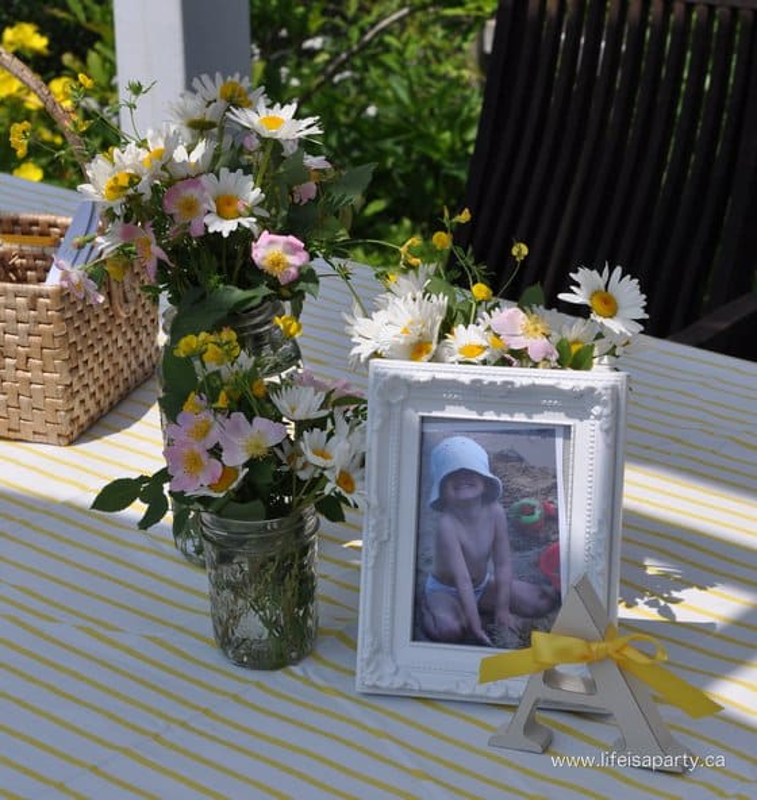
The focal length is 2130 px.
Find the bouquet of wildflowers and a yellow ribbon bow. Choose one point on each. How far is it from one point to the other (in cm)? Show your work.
Bouquet of wildflowers: pixel (219, 197), depth ≈ 155.0 cm
Yellow ribbon bow: pixel (600, 652), depth ≈ 142.2 cm
Offset across the image ≈ 41.2 cm
Depth offset = 155.0 - 142.2 = 12.8 cm
Distance = sqrt(offset across the image^2 + depth offset^2) = sqrt(41.2^2 + 12.8^2) = 43.1 cm
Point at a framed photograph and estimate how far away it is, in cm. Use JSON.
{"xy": [481, 518], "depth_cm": 148.8}
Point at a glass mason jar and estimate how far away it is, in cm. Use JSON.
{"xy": [262, 587], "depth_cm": 151.3}
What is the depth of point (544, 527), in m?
1.49
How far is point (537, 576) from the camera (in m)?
1.49
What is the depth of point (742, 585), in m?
1.66
